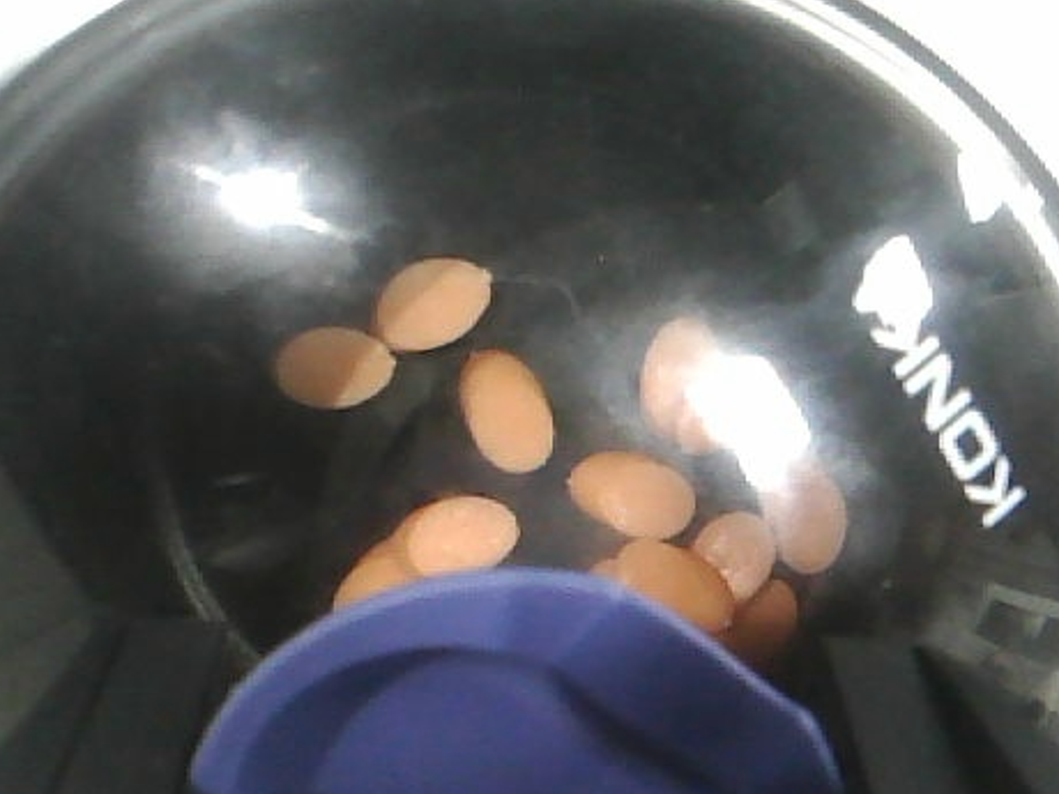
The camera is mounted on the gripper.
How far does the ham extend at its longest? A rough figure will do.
1 inch.
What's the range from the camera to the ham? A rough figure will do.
9 inches.
